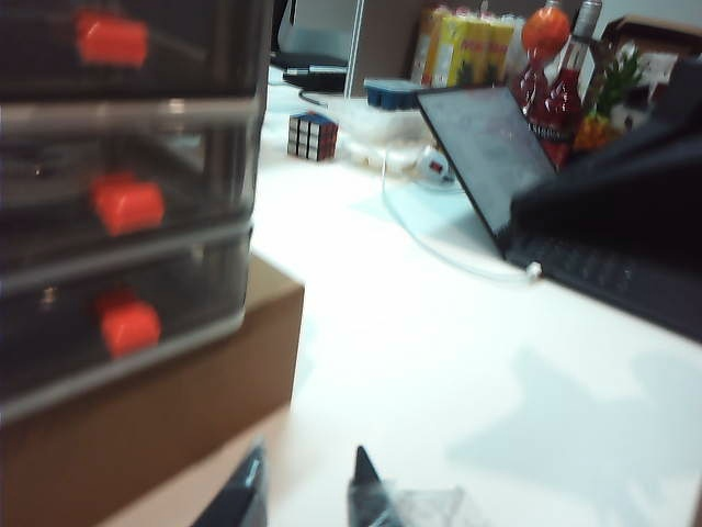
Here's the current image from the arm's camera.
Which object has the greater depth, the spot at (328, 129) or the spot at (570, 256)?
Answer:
spot at (328, 129)
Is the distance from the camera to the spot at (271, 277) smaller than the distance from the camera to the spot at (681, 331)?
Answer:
Yep.
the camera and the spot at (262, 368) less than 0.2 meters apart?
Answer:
Nope.
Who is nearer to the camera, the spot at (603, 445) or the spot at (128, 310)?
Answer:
spot at (128, 310)
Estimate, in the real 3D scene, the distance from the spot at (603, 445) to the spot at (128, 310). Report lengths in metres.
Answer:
0.315
